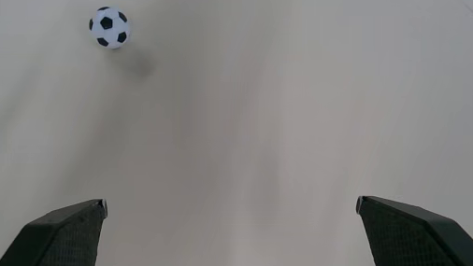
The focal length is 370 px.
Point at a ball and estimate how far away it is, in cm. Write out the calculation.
Location: (109, 26)
Opposite edges: (97, 40), (123, 14)
Span in the image = √((123 - 97)² + (40 - 14)²) = 37 px
True span ≈ 2.1 cm
Depth = focal length × true span / span in the image = 370 × 2.1 / 37 = 21.0 cm
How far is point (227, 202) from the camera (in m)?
0.193
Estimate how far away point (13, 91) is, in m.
0.196
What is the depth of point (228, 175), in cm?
20.0
